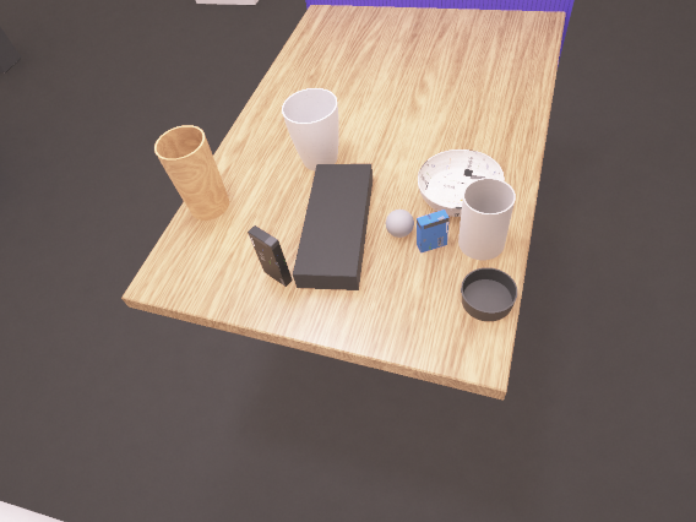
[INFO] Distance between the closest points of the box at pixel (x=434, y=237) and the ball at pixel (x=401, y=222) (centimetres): 1.5 centimeters
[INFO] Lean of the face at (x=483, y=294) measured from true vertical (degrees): 90°
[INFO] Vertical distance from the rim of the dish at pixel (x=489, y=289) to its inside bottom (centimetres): 2.3 centimeters
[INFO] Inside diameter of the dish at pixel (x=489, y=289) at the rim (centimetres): 6.8 centimeters
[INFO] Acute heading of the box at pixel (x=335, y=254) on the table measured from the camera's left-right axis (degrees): 83°
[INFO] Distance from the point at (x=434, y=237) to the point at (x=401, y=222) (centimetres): 5.3 centimeters
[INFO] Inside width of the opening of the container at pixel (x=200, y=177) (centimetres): 7.3 centimeters
